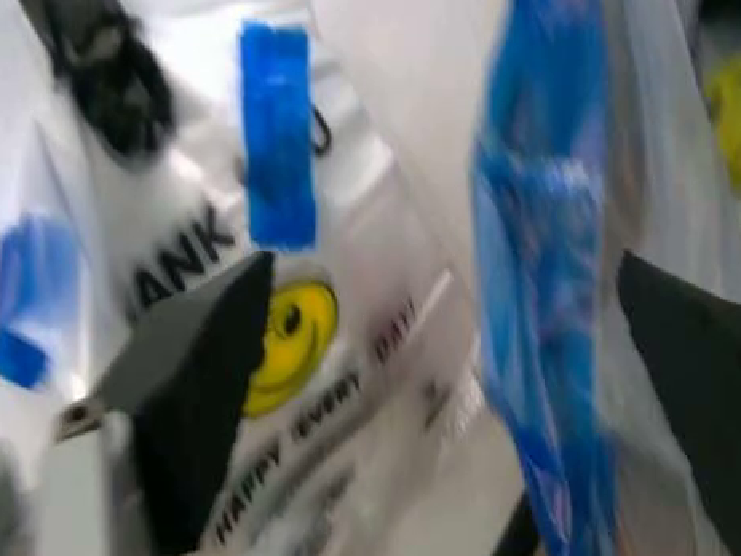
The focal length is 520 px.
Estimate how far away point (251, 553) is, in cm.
40.0
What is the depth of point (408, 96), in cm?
55.1
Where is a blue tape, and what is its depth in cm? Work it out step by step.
Location: (273, 53)
Edges: (245, 138), (310, 134)
Apparent size = √((310 − 245)² + (138 − 134)²) = 65 px
Real size ≈ 4.9 cm
Distance from the camera = focal length × real size ÷ apparent size = 520 × 4.9 ÷ 65 = 39.2 cm
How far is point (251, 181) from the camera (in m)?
0.387
